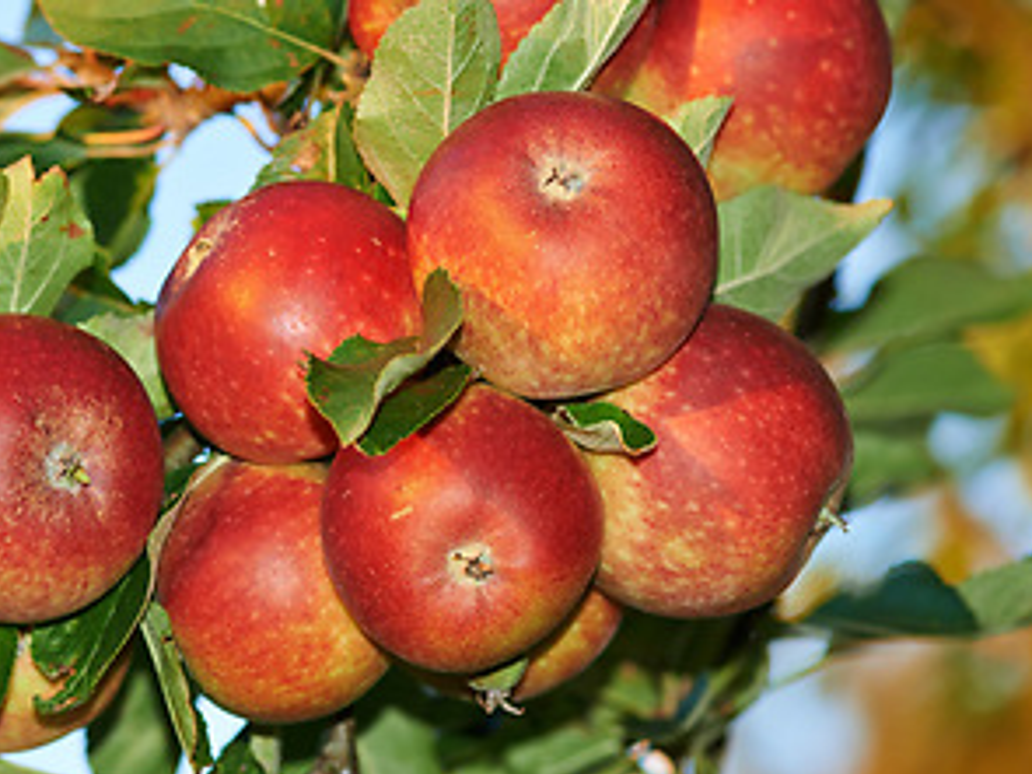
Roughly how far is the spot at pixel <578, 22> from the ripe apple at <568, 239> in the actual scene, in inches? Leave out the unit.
2.2

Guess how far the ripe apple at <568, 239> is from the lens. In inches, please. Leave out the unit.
21.3

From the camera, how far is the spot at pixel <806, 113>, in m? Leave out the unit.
0.606

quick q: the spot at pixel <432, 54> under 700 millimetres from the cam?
yes

